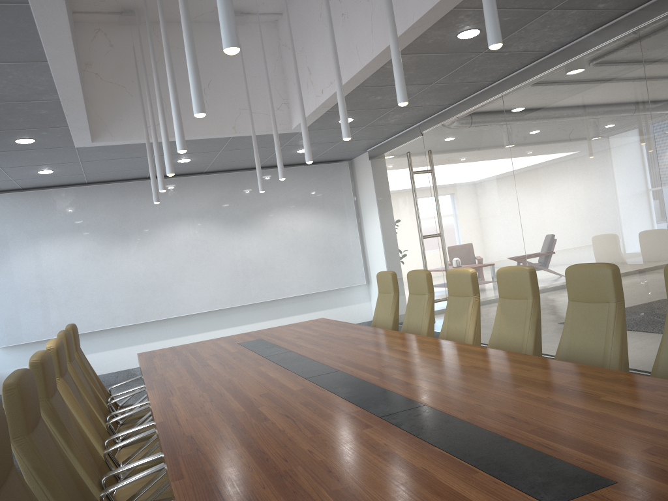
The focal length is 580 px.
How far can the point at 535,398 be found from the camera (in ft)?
9.20

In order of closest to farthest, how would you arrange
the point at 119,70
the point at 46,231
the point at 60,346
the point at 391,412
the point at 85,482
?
the point at 391,412 < the point at 85,482 < the point at 60,346 < the point at 119,70 < the point at 46,231

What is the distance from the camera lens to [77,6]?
675 cm

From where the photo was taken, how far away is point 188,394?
13.3 ft

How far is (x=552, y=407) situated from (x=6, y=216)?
9.38 meters

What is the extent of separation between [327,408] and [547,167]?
4.58 m

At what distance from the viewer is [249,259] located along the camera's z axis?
35.4 ft

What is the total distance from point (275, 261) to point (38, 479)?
8.52 m

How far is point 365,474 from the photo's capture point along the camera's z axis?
2.18m

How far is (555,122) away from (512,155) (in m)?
0.81

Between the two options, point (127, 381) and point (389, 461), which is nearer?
point (389, 461)

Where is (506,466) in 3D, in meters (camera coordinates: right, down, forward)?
(0.62, 0.77, 2.06)

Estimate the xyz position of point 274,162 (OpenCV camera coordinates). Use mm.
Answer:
(-1088, -1628, 10658)

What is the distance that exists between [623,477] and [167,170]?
172 inches

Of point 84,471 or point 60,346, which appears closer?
point 84,471

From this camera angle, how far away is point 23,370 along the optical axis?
107 inches

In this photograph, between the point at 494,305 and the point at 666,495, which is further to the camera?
the point at 494,305

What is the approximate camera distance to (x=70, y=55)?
4369 mm

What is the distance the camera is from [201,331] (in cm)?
1062

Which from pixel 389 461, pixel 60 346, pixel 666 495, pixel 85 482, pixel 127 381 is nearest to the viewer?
pixel 666 495

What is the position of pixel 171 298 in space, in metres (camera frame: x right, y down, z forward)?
(-2.88, 0.85, 10.27)

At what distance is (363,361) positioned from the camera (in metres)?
4.29

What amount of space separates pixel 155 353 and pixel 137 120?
2.98 m
